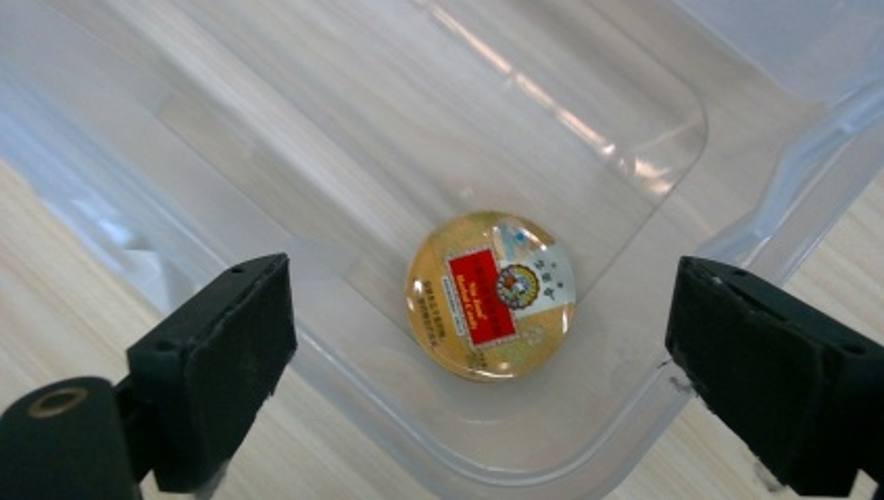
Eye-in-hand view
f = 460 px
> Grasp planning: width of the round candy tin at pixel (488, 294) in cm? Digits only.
6.7
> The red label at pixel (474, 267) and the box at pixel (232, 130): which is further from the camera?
box
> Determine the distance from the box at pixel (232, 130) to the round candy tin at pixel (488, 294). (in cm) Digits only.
14.4
